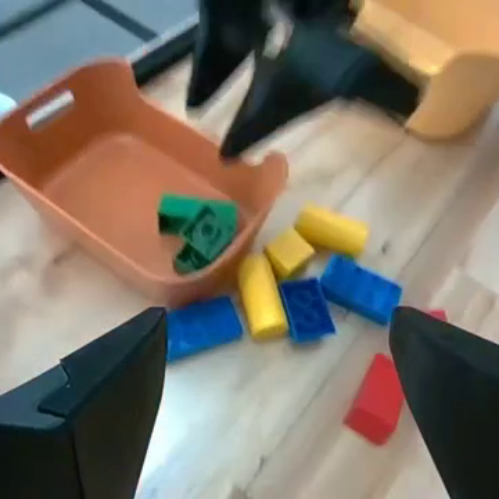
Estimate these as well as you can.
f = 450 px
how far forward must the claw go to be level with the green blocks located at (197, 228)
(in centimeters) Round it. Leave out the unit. 24
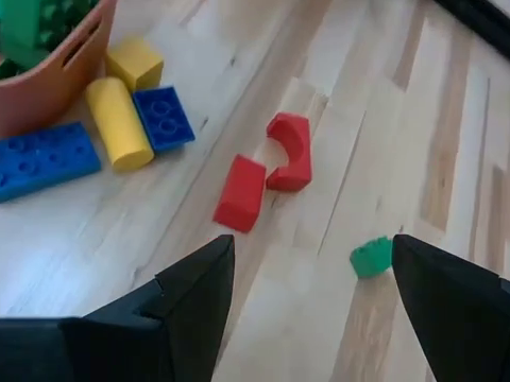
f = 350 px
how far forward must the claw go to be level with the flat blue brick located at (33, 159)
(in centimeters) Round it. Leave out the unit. 11
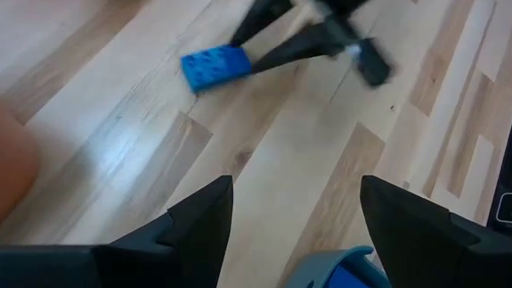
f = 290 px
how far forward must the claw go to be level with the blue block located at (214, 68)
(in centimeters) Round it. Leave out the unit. 19
